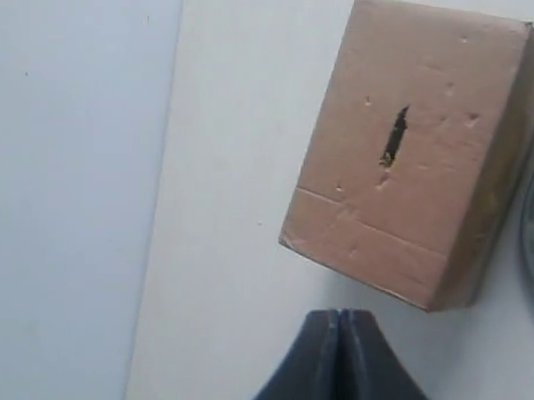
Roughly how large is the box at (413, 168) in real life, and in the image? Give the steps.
True span ~ 19.3 cm
Opposite edges: (376, 286), (464, 11)
Span in pixels = sqrt((464 - 376)**2 + (286 - 11)**2) = 289 px
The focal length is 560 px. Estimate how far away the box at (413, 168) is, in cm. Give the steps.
Distance from the camera = focal length * true span / span in pixels = 560 * 19.3 / 289 = 37.4 cm
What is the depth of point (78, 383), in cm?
59.9
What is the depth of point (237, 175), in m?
0.60
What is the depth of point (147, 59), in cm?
62.1
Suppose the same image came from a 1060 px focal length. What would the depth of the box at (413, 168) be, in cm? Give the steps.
Distance from the camera = focal length * true span / span in pixels = 1060 * 19.3 / 289 = 70.8 cm
